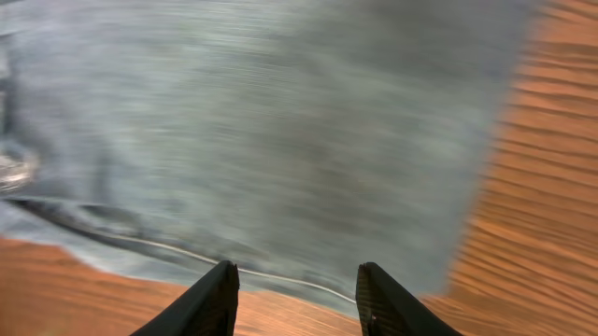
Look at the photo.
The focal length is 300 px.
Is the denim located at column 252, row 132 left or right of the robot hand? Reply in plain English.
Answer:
With respect to the fingers, the denim located at column 252, row 132 is located on the left.
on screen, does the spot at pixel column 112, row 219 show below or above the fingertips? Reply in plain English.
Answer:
In the image, the spot at pixel column 112, row 219 is above the fingertips.
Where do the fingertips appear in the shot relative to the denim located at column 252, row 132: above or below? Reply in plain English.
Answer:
In the shot, the fingertips are below the denim located at column 252, row 132.
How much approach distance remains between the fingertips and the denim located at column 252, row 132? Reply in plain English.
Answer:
The fingertips would draw even with the denim located at column 252, row 132 after a forward move of 12.4cm.
